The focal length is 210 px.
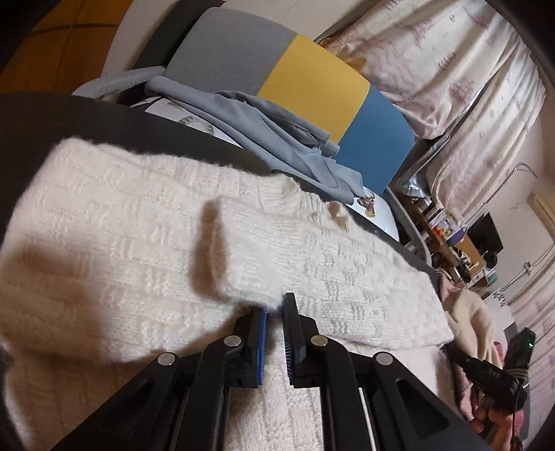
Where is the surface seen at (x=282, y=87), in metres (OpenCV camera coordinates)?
(0.035, -0.564, 0.633)

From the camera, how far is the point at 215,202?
0.15 metres

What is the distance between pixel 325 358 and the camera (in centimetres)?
6.6

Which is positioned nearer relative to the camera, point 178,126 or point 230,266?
point 230,266

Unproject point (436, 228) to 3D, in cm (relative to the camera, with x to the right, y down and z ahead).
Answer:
(111.7, -9.2, 114.2)

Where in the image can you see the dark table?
(41,118)

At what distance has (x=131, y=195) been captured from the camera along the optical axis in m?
0.11

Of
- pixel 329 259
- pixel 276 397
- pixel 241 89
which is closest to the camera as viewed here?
pixel 276 397

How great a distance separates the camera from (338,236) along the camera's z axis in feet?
0.69

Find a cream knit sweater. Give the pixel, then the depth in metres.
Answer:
(114,243), 0.091 metres

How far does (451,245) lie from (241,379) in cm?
215.9

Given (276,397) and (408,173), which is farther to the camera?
(408,173)

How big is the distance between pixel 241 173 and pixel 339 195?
0.47 m

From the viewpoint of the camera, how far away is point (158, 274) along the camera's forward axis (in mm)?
98

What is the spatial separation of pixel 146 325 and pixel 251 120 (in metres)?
0.61

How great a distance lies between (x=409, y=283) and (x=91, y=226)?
0.35 meters

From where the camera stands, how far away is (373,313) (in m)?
0.17

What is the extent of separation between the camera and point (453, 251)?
136.5cm

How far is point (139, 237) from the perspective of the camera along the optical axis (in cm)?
10.3
